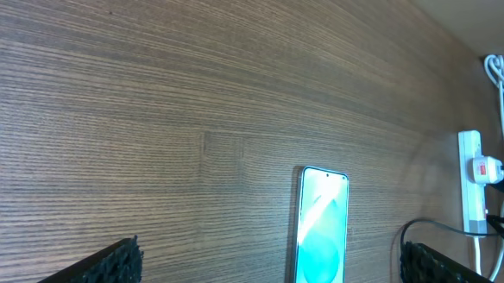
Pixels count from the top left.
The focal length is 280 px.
Operator: The phone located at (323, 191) - right of the hand or not? Return a boolean.
Robot: true
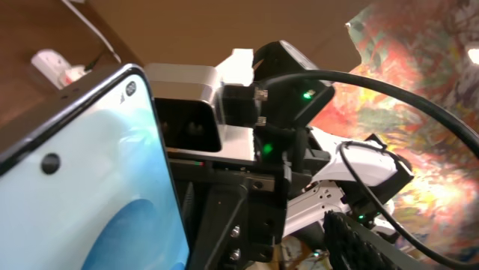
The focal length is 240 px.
Operator: The phone - right of the hand or not? Return a boolean.
Robot: false
